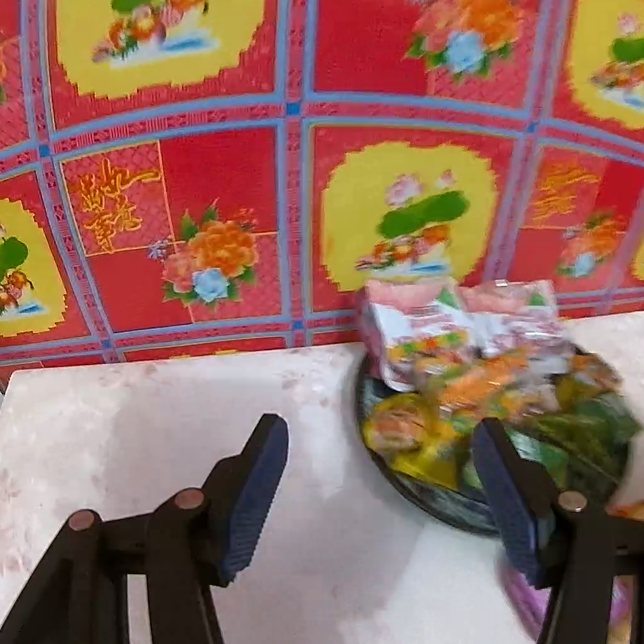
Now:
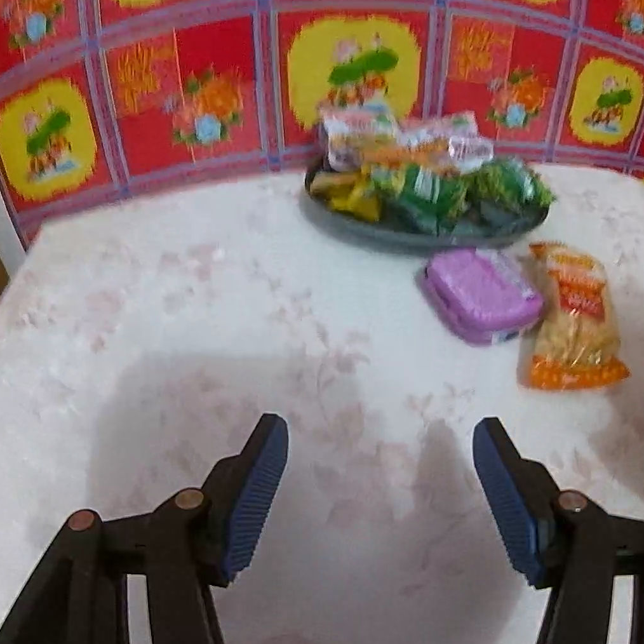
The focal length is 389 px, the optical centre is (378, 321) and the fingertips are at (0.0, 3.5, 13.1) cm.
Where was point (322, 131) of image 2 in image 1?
[368, 312]
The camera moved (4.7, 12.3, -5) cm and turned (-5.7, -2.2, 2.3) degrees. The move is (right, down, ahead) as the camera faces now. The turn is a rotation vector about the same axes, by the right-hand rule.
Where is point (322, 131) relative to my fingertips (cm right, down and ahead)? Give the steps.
Same point in image 1: (368, 312)
Lens distortion: too large to triangulate
Depth ≈ 26.3 cm
Right of the camera ≈ -4.2 cm
Down from the camera ≈ -14.1 cm
From the fingertips = (right, down, depth) − fingertips = (-4.2, -14.1, 26.3) − (0.0, 3.5, 13.1) = (-4.2, -17.6, 13.2) cm
Between the fingers? no
